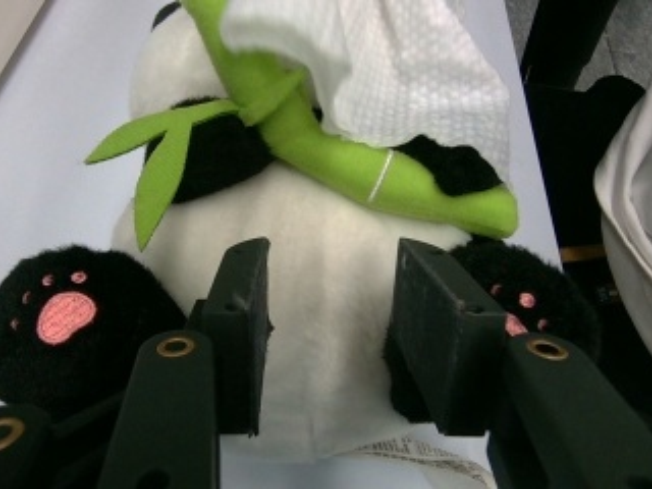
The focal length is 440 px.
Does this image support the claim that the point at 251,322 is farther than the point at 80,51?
No

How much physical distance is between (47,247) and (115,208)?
0.045 metres

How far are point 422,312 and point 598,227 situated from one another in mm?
313

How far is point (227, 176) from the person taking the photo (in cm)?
13.9

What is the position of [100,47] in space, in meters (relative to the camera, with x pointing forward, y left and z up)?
(0.293, 0.155, 0.136)

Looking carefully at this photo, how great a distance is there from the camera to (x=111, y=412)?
6.4 cm

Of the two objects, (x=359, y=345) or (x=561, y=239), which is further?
(x=561, y=239)

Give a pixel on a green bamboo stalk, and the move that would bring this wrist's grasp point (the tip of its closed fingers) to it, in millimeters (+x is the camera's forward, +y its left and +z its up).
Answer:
[341, 153], offset (19, -3, 35)

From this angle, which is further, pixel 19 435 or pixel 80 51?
pixel 80 51

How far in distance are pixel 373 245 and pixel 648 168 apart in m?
0.276

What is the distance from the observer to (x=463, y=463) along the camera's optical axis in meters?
0.201

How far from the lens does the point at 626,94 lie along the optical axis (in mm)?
385

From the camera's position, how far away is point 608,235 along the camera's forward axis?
0.315 meters

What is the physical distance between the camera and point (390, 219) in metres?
0.130

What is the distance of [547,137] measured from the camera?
402mm

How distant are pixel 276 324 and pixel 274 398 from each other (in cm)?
2.4

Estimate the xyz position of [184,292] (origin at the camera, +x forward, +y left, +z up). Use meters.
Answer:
(0.128, 0.042, -0.014)

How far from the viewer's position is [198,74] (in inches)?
6.20
